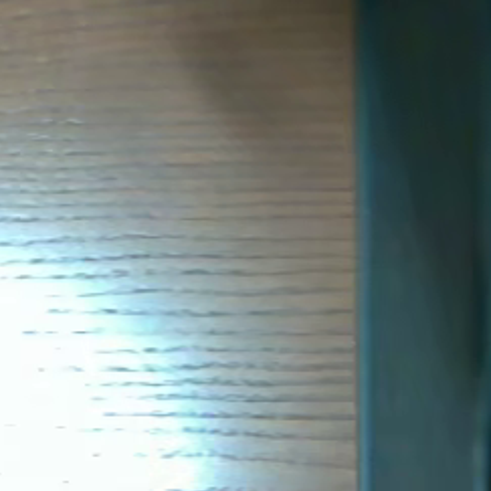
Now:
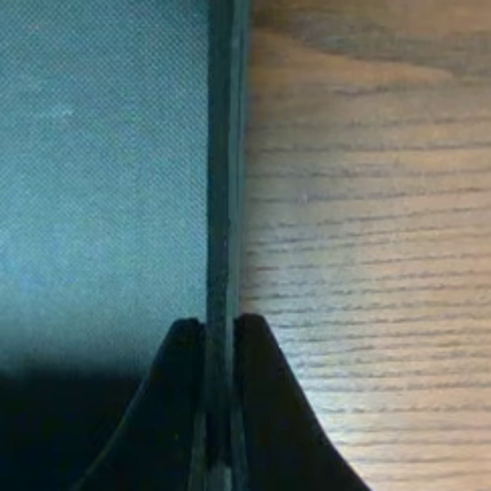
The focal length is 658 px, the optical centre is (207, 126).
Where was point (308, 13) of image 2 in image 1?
out of view
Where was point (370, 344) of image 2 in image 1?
out of view
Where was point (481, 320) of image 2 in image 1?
out of view
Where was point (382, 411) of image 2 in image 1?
out of view
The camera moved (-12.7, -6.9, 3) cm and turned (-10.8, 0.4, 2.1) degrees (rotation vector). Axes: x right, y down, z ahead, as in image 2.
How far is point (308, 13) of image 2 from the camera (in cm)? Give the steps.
In image 1: out of view, so can't triangulate
Depth ≈ 13.3 cm
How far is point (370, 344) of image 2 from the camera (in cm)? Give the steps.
In image 1: out of view, so can't triangulate
Depth ≈ 15.4 cm
